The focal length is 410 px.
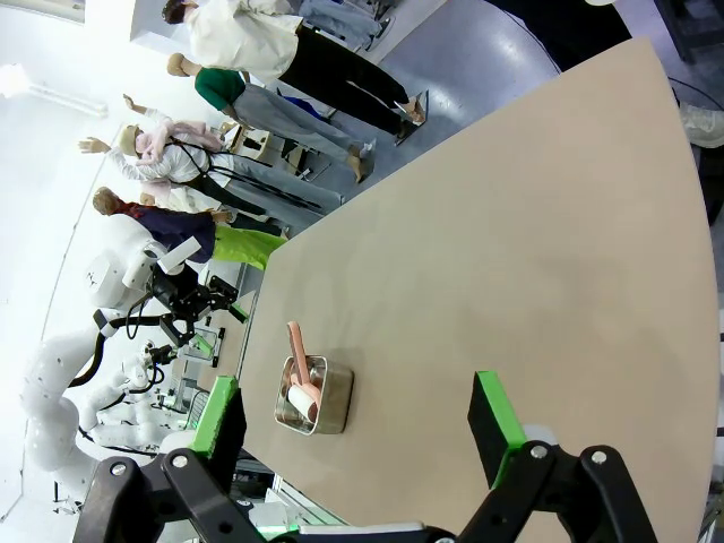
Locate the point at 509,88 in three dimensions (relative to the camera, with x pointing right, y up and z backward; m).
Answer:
(0.720, 0.936, -1.786)

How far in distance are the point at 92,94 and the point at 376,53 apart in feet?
9.195

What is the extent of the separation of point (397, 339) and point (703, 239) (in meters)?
0.414

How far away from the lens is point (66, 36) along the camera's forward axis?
99.81 inches

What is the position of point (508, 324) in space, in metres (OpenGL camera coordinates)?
(0.154, -0.048, -0.415)

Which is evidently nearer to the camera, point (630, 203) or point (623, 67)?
point (630, 203)

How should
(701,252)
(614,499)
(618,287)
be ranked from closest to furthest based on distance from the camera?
(614,499) < (701,252) < (618,287)

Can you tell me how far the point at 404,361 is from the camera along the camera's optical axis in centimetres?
54.6

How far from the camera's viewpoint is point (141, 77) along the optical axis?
10.211ft

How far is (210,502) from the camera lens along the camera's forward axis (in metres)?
0.076

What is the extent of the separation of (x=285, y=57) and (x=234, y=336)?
4.935 feet

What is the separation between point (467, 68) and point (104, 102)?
336.0cm

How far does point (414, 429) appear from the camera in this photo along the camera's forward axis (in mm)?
483

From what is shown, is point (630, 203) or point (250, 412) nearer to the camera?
point (630, 203)

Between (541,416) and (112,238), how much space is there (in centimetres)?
75.1

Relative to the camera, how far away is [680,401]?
23.4cm

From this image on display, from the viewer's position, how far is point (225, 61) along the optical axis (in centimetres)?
172.7

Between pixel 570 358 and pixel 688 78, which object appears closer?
pixel 570 358

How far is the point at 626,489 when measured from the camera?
73 mm

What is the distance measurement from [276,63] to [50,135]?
2758 millimetres

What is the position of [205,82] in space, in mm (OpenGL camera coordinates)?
(-836, 1039, -1886)

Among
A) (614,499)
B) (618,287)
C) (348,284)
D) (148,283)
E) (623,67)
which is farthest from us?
(348,284)

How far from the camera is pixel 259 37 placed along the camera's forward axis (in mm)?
1671
